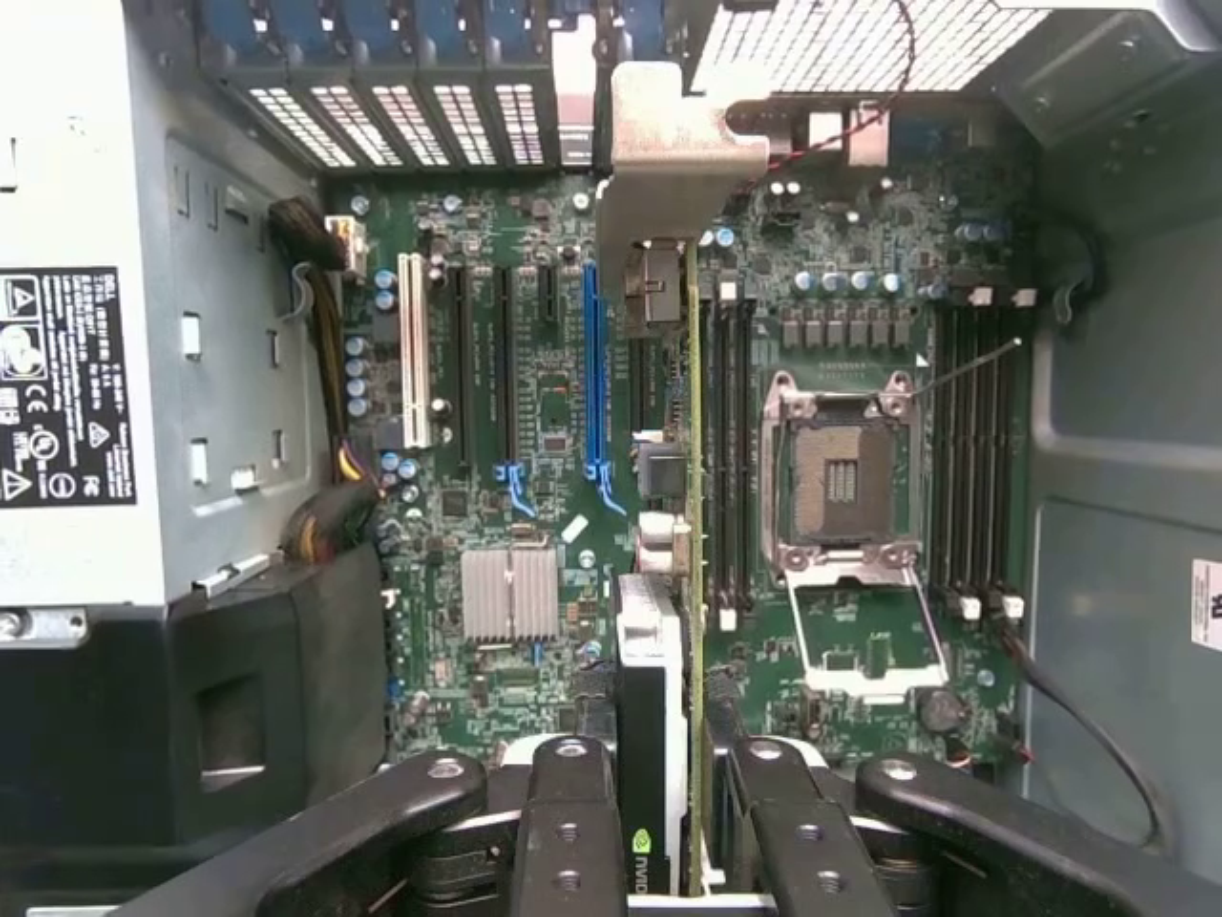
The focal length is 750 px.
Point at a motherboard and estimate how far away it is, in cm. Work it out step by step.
Position in the image: (524, 425)
Opposite edges: (358, 444), (1024, 444)
Span in the image = 1024 − 358 = 666 px
True span ≈ 31.2 cm
Distance from the camera = focal length × true span / span in the image = 750 × 31.2 / 666 = 35.1 cm
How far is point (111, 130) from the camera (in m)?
0.197
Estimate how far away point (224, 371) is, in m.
0.247
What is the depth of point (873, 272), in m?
0.349
